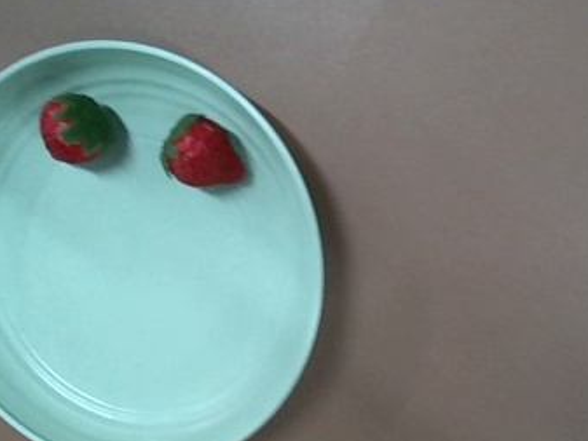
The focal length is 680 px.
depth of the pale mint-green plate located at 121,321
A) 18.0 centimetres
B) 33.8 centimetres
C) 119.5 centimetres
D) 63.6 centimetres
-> B)
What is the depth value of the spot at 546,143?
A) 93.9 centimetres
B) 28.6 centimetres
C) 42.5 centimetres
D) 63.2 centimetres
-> B)
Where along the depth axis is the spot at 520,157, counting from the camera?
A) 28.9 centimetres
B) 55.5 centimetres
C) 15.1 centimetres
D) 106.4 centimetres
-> A)
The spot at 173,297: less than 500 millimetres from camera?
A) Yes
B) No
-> A)
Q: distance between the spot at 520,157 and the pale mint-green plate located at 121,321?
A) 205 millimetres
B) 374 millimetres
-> A)
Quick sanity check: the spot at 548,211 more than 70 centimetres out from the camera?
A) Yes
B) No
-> B)
